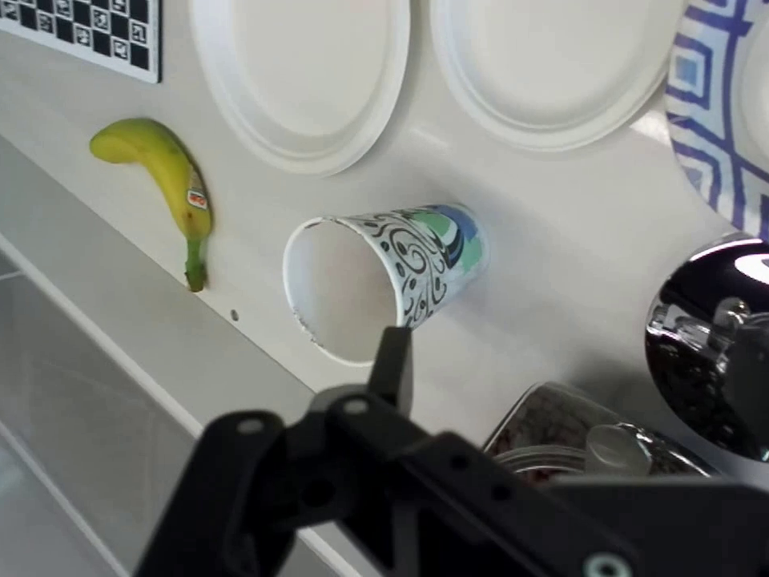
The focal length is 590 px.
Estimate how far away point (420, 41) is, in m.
0.38
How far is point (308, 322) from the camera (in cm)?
34.9
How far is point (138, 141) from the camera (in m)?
0.54
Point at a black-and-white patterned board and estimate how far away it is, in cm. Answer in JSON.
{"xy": [105, 30], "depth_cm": 53.0}
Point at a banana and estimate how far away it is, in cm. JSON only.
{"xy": [137, 139], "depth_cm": 54.1}
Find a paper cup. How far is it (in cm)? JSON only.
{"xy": [418, 261], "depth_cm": 32.1}
